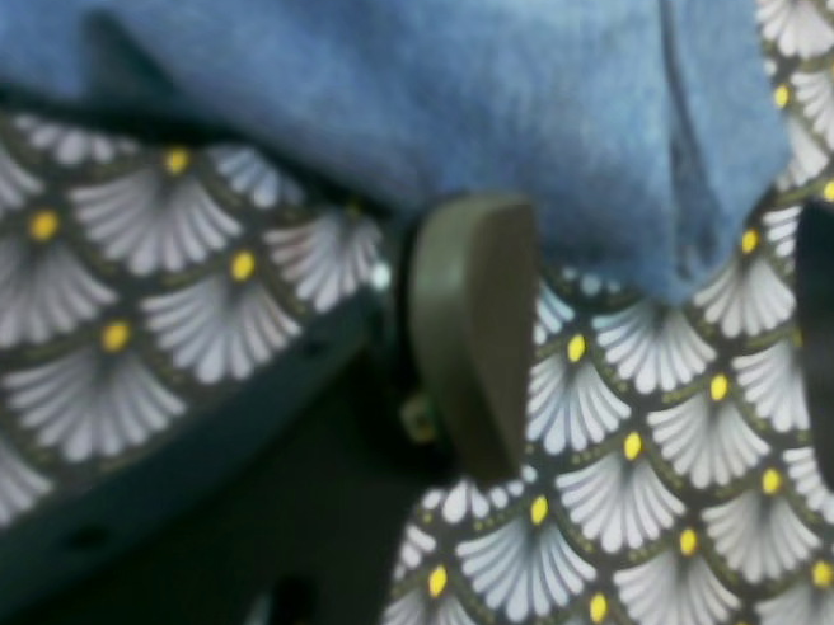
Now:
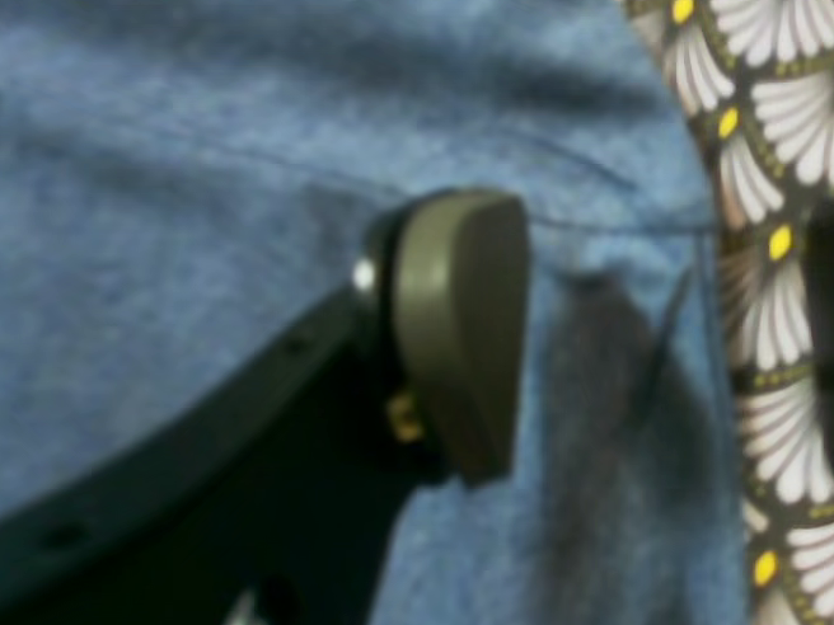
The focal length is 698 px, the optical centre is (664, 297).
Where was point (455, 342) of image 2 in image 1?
on the gripper
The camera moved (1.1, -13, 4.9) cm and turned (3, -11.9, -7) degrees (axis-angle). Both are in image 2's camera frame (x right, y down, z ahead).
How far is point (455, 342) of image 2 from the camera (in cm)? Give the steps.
Match in image 1: it moves with the camera, so can't triangulate
Depth ≈ 8.0 cm
